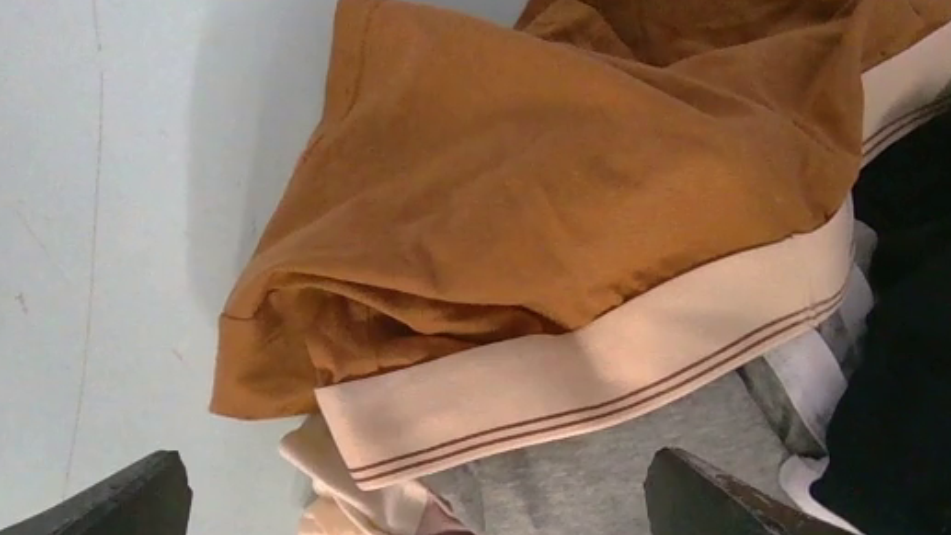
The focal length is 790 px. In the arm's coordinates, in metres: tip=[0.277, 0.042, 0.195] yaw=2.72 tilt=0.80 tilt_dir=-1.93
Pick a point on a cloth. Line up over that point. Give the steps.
Cloth: at (550, 499)
Spot straight below the gripper: (436, 397)
Gap right in the picture ~ 0.037 m
Gap up in the picture ~ -0.034 m
Picture right, in the arm's axes = (cos(yaw), sin(yaw)) = (cos(2.72), sin(2.72)) = (-0.912, 0.409)
Picture up, in the arm's axes = (-sin(yaw), cos(yaw)) = (-0.409, -0.912)
Move = gap right * picture right + gap up * picture up = 0.037 * (-0.912, 0.409) + (-0.034) * (-0.409, -0.912) = (-0.020, 0.046) m
New position = tip + move = (0.277, 0.042) + (-0.020, 0.046) = (0.257, 0.088) m
Length of the move = sqrt((-0.020)**2 + 0.046**2) = 0.050 m
Already lined up (within 0.02 m)? 0.050 >= 0.02, so no
